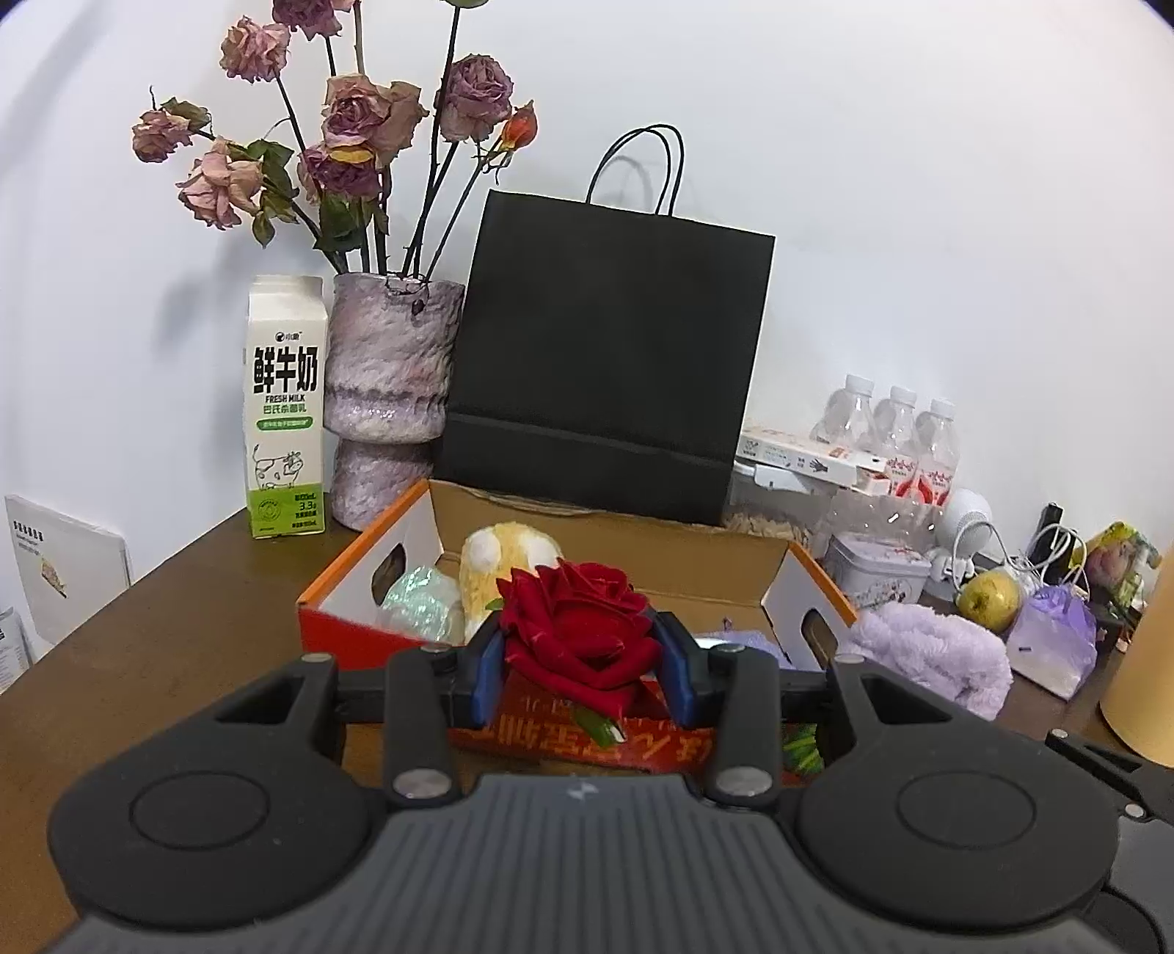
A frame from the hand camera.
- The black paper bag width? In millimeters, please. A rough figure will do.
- 248 mm
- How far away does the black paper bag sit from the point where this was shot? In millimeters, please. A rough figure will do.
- 444 mm
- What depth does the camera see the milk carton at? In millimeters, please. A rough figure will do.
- 412 mm
